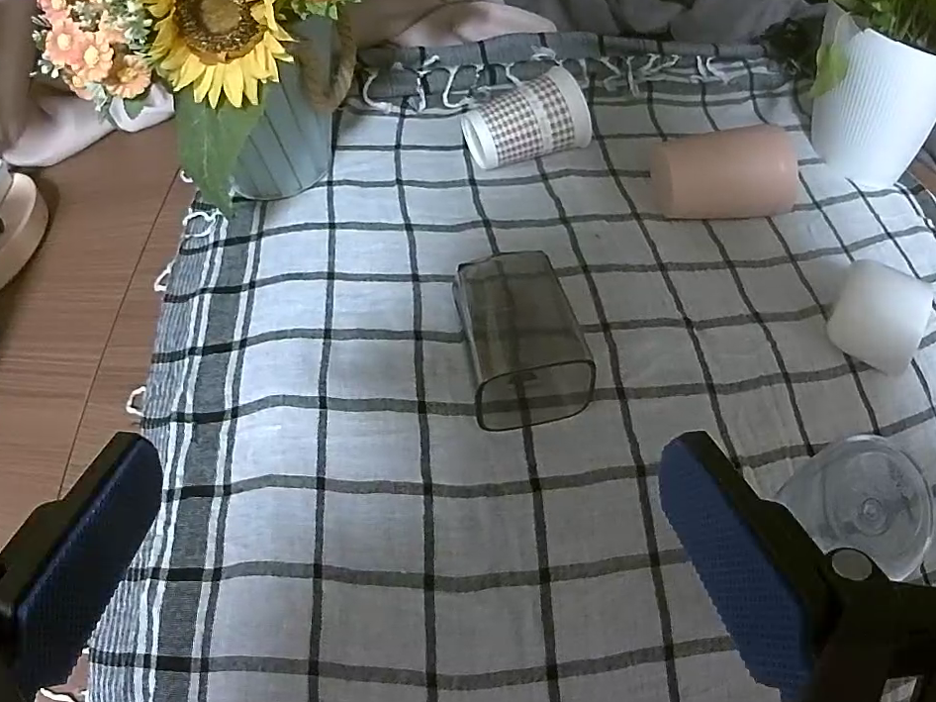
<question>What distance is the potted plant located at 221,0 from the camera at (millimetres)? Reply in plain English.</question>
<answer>The distance between the lens and the potted plant located at 221,0 is 316 mm.</answer>
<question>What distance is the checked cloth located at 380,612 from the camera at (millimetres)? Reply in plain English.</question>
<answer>The distance between the lens and the checked cloth located at 380,612 is 274 mm.</answer>
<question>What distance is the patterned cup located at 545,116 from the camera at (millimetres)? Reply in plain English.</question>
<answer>The distance between the lens and the patterned cup located at 545,116 is 469 mm.</answer>
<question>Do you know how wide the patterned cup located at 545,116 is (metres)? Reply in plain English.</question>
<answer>The estimated width of the patterned cup located at 545,116 is 0.058 m.</answer>
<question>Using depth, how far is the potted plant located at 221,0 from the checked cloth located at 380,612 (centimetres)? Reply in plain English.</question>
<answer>The distance separating the potted plant located at 221,0 and the checked cloth located at 380,612 is roughly 34.5 cm.</answer>
